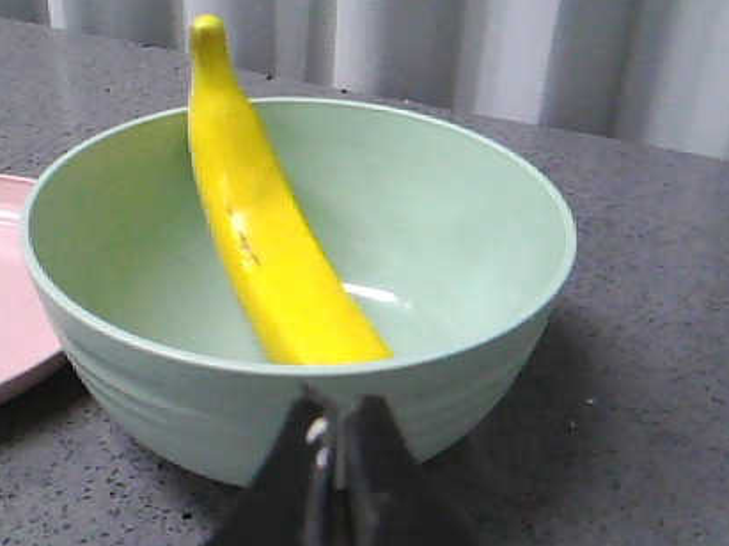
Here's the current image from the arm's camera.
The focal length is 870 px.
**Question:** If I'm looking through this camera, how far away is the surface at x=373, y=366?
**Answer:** About 23.9cm

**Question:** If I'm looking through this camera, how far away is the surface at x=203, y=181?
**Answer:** About 36.2cm

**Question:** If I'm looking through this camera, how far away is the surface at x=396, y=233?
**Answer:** About 40.4cm

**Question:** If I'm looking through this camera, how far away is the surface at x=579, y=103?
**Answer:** About 63.3cm

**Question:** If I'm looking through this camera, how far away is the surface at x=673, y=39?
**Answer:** About 60.1cm

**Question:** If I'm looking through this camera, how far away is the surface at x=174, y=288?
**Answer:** About 37.2cm

